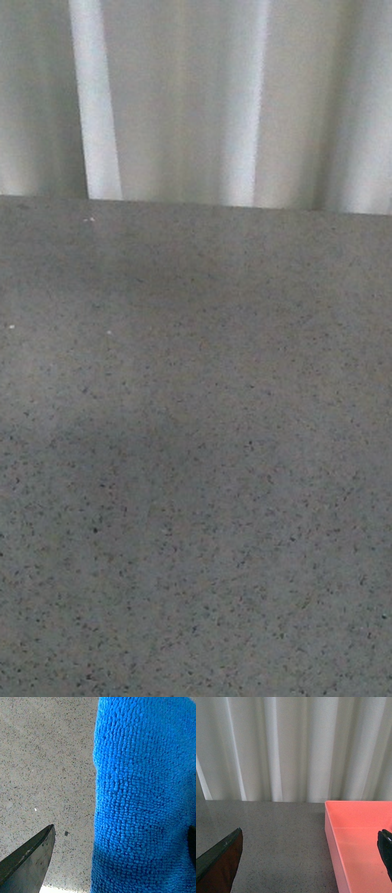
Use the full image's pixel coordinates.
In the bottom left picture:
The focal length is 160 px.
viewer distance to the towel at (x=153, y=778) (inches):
3.2
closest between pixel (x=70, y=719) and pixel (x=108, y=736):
pixel (x=108, y=736)
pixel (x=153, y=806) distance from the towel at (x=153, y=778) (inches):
0.6
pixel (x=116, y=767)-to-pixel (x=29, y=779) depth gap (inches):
7.9
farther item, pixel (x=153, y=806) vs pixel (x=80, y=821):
pixel (x=80, y=821)
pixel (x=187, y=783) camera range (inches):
3.9
